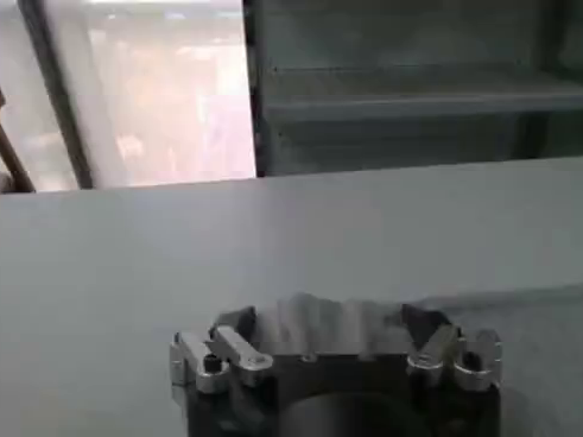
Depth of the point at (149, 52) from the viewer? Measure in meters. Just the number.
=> 1.386
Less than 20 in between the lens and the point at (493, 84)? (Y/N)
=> N
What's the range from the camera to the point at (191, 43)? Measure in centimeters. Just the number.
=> 137.2
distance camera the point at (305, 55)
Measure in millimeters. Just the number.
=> 1208
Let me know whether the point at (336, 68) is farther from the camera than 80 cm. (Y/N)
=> Y
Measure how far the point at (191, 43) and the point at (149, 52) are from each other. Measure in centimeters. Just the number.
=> 15.5
